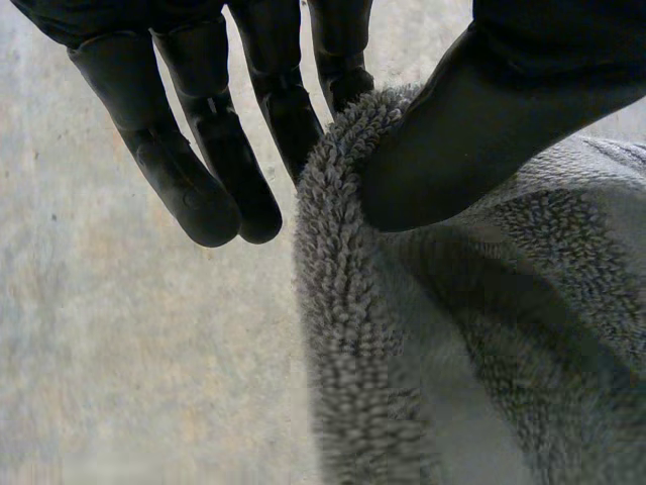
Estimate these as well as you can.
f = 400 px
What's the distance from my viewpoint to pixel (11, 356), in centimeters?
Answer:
51.4 cm
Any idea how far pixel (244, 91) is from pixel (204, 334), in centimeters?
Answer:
37.8 cm
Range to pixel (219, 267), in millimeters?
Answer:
576 mm
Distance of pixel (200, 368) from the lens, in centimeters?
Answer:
55.1 cm
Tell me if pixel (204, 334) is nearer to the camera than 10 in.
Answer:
no
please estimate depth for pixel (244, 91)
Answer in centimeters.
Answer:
62.3 cm
